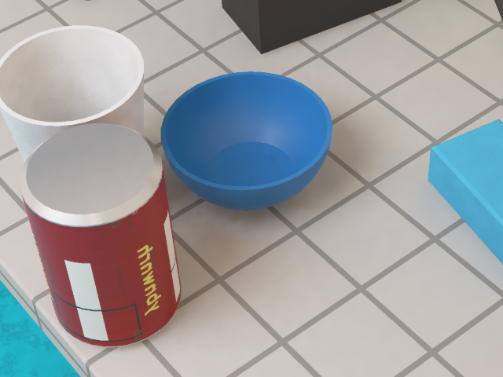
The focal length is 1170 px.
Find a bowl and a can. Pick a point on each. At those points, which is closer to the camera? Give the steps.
Bowl: at (247, 139), depth ≈ 76.1 cm
Can: at (103, 232), depth ≈ 58.5 cm
Depths: 58.5 < 76.1
Answer: can
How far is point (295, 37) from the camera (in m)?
0.831
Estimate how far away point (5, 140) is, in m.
0.780
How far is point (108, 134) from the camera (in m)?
0.619
